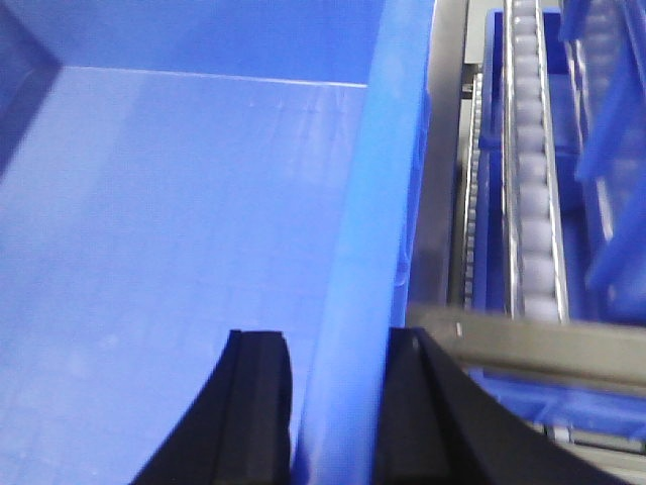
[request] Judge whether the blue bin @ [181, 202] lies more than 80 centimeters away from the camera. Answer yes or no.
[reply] no
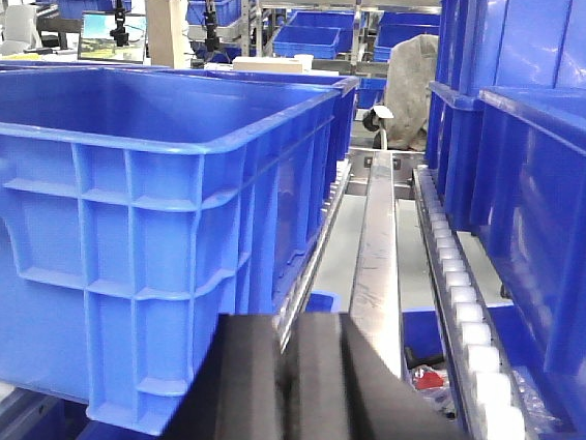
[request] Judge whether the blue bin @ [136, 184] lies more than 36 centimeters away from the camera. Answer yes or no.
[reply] no
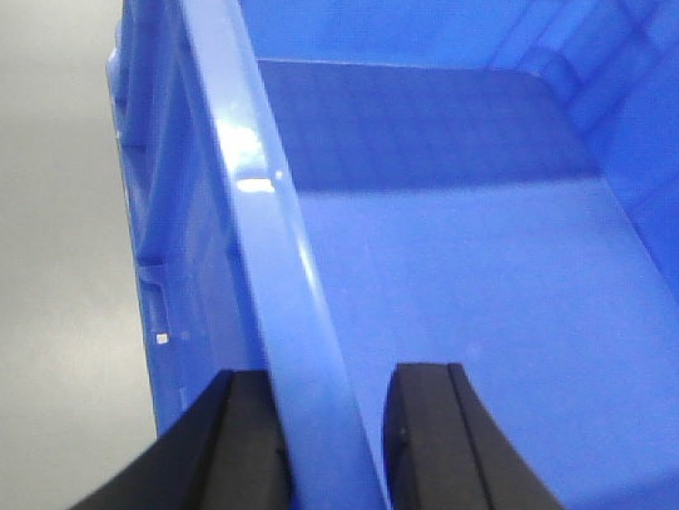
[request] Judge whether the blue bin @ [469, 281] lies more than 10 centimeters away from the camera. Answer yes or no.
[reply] yes
